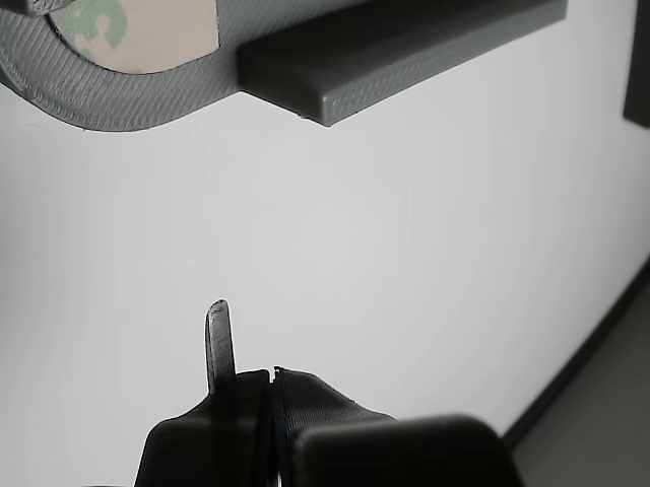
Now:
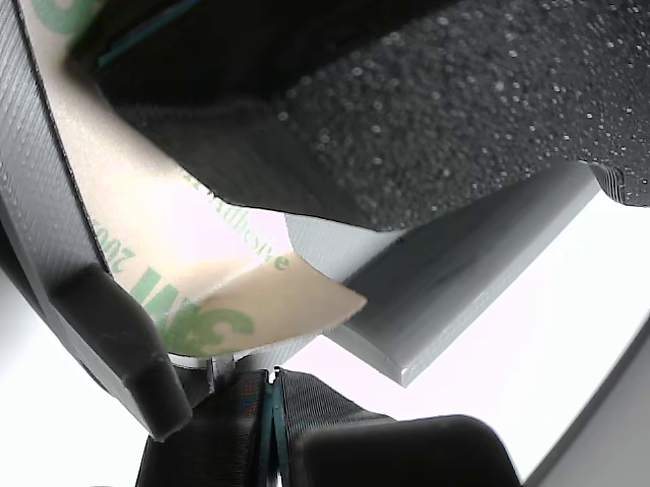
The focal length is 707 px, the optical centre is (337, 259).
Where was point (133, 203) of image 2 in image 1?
out of view
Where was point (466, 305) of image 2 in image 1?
[400, 59]
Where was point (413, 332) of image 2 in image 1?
[339, 67]
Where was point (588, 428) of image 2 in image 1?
[539, 429]
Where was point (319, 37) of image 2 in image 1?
out of view
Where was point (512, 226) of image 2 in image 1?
[453, 15]
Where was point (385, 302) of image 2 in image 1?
[310, 47]
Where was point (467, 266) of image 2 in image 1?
[403, 31]
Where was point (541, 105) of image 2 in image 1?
out of view
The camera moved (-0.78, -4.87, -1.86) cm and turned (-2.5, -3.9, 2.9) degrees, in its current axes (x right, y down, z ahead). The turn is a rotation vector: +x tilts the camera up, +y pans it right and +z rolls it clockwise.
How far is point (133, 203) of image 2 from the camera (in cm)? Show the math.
Same point in image 1: out of view, so can't triangulate
Estimated depth ≈ 8.9 cm
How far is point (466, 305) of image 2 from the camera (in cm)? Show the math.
Same point in image 1: (400, 59)
Lens distortion: too large to triangulate
Estimated depth ≈ 13.1 cm
